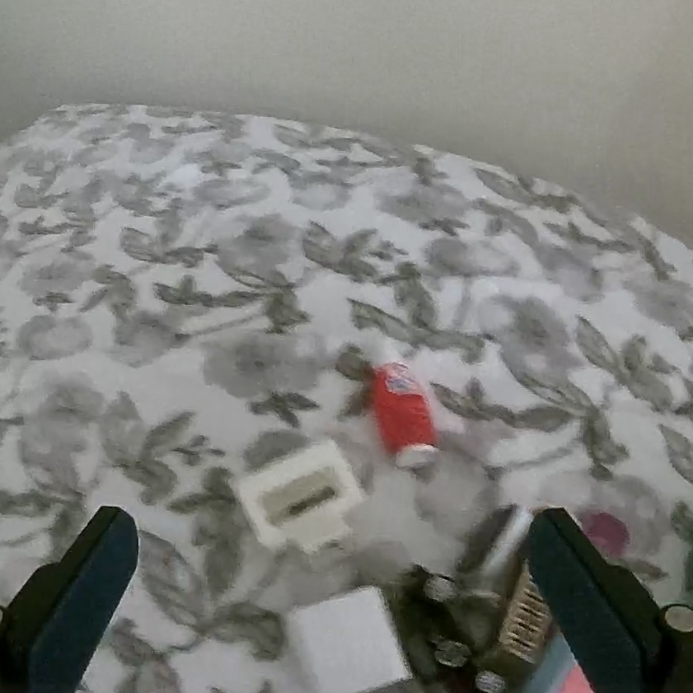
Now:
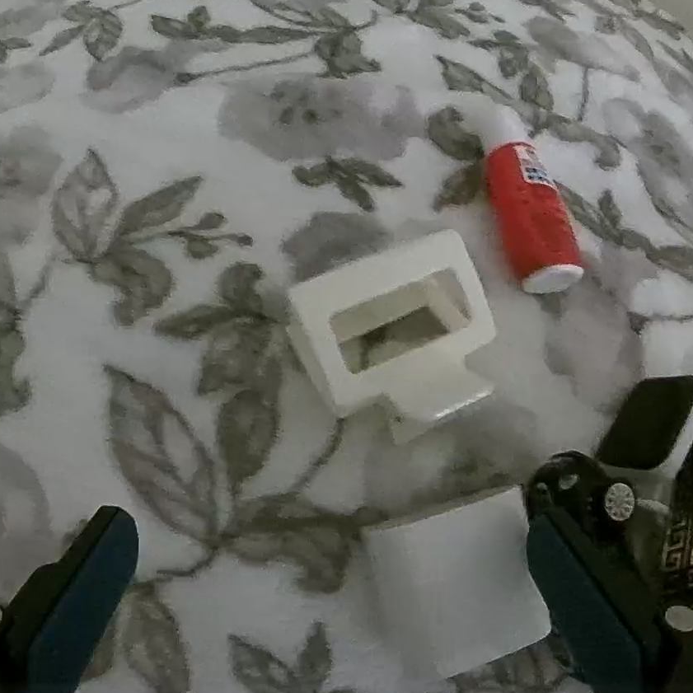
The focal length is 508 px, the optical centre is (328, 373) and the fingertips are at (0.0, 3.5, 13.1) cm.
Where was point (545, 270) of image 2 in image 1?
[407, 452]
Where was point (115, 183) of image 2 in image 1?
[140, 416]
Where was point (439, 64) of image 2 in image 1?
[350, 305]
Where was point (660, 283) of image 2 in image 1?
[516, 440]
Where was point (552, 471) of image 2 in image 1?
[402, 579]
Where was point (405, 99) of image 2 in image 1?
[319, 344]
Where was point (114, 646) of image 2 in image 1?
out of view
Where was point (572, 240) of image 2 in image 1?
[430, 427]
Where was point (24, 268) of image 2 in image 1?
[84, 468]
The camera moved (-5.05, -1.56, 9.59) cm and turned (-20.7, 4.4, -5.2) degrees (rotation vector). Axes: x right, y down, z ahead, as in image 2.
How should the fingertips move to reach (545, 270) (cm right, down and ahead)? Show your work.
In image 1: (407, 452)
Lens distortion: too large to triangulate
Estimated depth ~ 14.8 cm
Right of the camera ~ 6.8 cm
Down from the camera ~ -3.3 cm
Offset = (right, down, depth) - fingertips = (6.8, -3.3, 14.8) - (0.0, 3.5, 13.1) = (6.8, -6.8, 1.7) cm
Would closing now pinch that exact spot? no
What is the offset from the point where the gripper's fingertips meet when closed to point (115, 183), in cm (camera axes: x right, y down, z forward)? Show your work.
In image 1: (140, 416)
Lens distortion: too large to triangulate
Estimated depth ~ 16.6 cm
Right of the camera ~ -7.9 cm
Down from the camera ~ -7.0 cm
Offset = (right, down, depth) - fingertips = (-7.9, -7.0, 16.6) - (0.0, 3.5, 13.1) = (-7.9, -10.5, 3.5) cm
Would closing now pinch that exact spot? no
